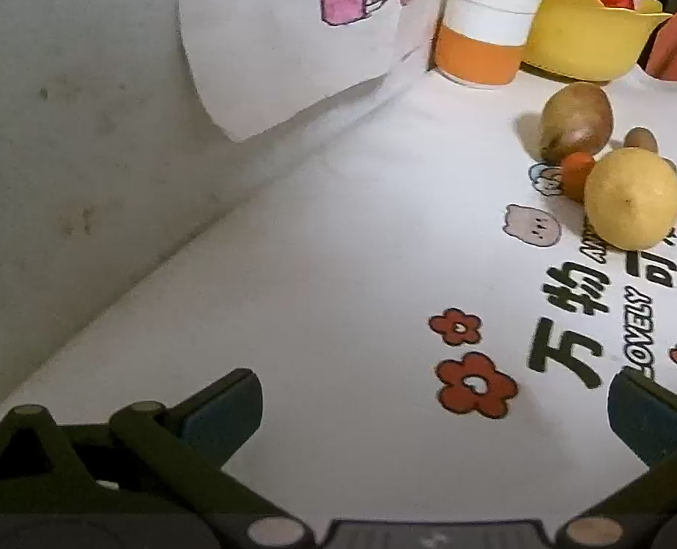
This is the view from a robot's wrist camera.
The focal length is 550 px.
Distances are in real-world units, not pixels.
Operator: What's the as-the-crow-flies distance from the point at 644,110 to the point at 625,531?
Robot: 545 mm
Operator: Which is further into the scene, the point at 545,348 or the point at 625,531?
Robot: the point at 545,348
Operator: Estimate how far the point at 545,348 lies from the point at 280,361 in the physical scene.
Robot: 106 mm
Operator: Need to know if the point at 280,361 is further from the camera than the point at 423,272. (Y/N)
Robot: N
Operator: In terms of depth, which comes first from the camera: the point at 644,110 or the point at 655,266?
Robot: the point at 655,266
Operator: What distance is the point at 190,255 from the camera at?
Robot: 231 mm
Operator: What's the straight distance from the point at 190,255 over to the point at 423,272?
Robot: 103 mm
